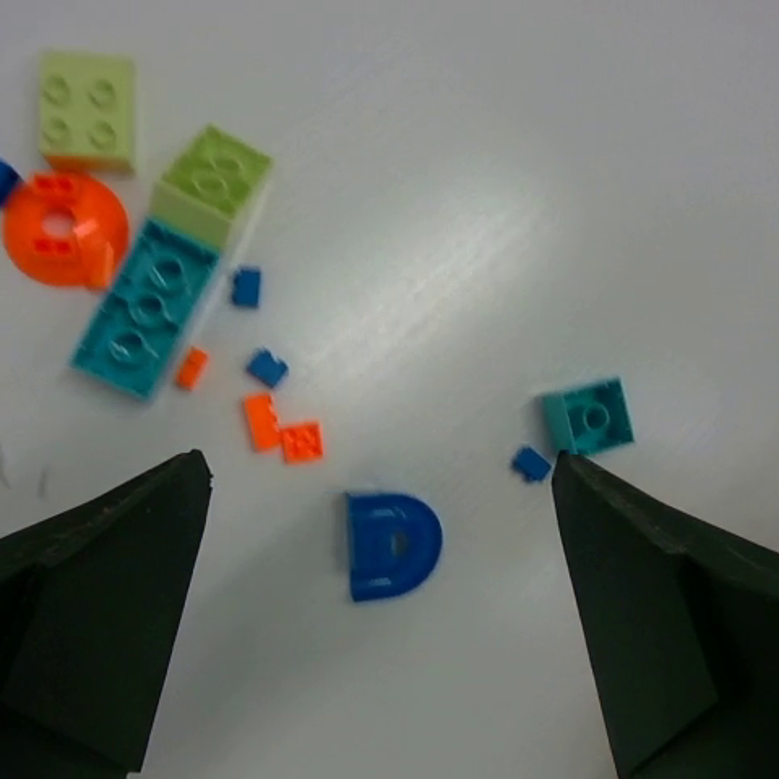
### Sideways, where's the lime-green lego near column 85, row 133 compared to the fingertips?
Left by 11.6 cm.

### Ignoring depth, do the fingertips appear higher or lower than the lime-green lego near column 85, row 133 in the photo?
Lower.

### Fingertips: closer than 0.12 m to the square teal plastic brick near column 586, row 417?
No.

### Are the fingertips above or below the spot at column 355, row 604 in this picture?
Above.

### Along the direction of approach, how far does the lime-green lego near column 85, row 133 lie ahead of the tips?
Approx. 15.1 cm.

